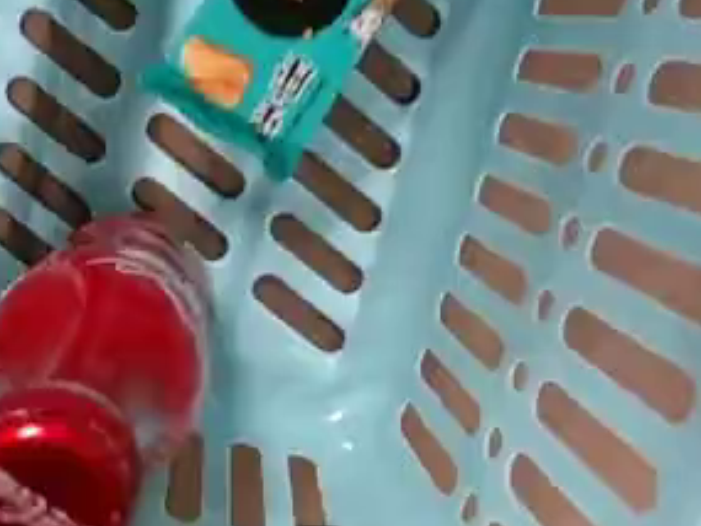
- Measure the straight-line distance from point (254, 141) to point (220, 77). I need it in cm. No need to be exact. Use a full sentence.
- The distance of point (254, 141) from point (220, 77) is about 2 cm.
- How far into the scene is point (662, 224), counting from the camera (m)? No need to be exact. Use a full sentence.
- The camera sees point (662, 224) at a depth of 0.21 m.
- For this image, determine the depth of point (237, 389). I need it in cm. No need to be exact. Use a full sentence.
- In camera coordinates, point (237, 389) has a depth of 33 cm.
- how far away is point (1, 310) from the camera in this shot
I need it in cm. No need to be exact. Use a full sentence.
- Point (1, 310) appears at a camera distance of 20 cm.
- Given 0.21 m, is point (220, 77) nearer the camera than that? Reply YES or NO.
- NO
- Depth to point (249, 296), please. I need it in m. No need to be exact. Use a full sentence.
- Measured from the camera, point (249, 296) is 0.32 m away.
